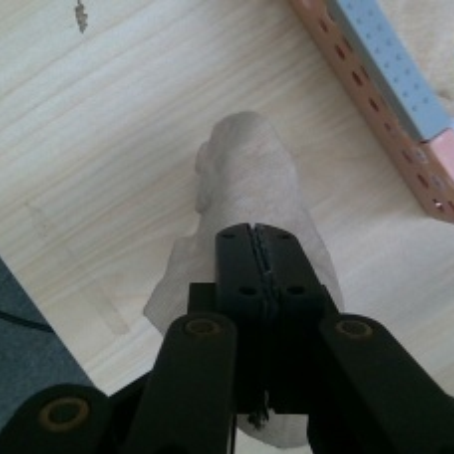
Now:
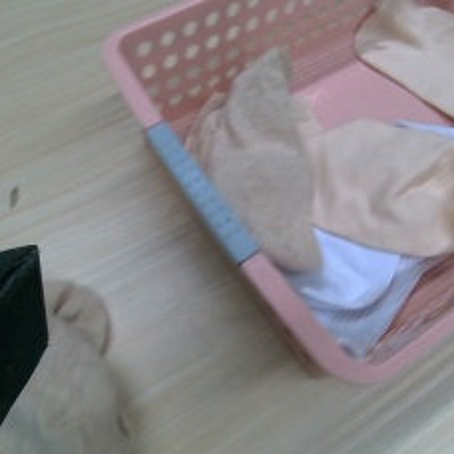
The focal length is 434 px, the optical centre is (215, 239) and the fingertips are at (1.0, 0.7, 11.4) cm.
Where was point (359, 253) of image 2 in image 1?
out of view
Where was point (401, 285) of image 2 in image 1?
out of view
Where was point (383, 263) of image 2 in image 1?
out of view
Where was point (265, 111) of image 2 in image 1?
out of view
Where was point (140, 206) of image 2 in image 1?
[240, 22]
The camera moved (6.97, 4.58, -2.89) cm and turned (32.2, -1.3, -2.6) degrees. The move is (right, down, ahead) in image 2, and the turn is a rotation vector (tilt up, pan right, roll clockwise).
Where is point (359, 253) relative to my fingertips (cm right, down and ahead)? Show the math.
In image 1: out of view, so can't triangulate
Depth ≈ 25.2 cm
Right of the camera = (x − centre x) × depth ÷ focal length = (359 − 215) × 25.2 ÷ 434 = 8.4 cm
Down from the camera = (y − centre y) × depth ÷ focal length = (253 − 239) × 25.2 ÷ 434 = 0.8 cm
Offset = (right, down, depth) − fingertips = (8.4, 0.8, 25.2) − (1.0, 0.7, 11.4) = (7.4, 0.1, 13.8) cm
Is that point where the fingertips would close? no
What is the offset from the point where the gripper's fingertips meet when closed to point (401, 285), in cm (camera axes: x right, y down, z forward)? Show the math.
In image 1: out of view, so can't triangulate
Depth ≈ 24.4 cm
Right of the camera = (x − centre x) × depth ÷ focal length = (401 − 215) × 24.4 ÷ 434 = 10.5 cm
Down from the camera = (y − centre y) × depth ÷ focal length = (285 − 239) × 24.4 ÷ 434 = 2.6 cm
Offset = (right, down, depth) − fingertips = (10.5, 2.6, 24.4) − (1.0, 0.7, 11.4) = (9.5, 1.9, 13.0) cm
Is that point where the fingertips would close? no
